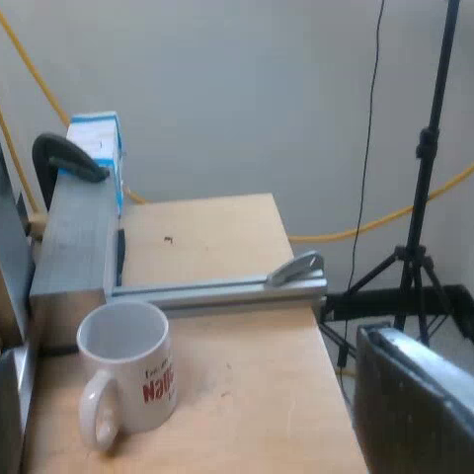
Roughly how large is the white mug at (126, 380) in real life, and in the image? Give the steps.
Real span: about 11.8 cm
Opposite edges: (125, 301), (128, 431)
Apparent span = sqrt((128 - 125)^2 + (431 - 301)^2) = 130 px
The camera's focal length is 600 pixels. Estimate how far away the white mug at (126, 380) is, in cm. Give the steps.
Depth = focal length * real span / apparent span = 600 * 11.8 / 130 = 54.5 cm
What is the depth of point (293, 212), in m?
1.592
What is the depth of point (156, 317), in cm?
55.5
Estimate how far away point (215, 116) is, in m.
1.437
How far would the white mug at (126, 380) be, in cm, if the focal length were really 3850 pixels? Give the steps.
Depth = focal length * real span / apparent span = 3850 * 11.8 / 130 = 349.5 cm
